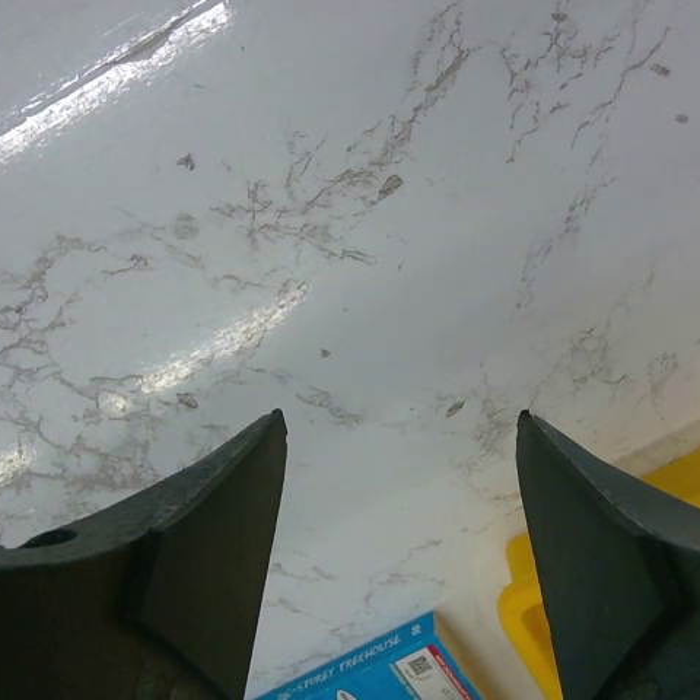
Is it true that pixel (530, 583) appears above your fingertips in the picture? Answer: no
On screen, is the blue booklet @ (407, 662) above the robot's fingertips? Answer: no
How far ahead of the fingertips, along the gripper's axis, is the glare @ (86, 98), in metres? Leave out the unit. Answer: 0.187
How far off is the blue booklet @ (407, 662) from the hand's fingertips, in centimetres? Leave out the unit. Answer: 27.3
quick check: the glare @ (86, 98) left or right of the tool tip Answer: left
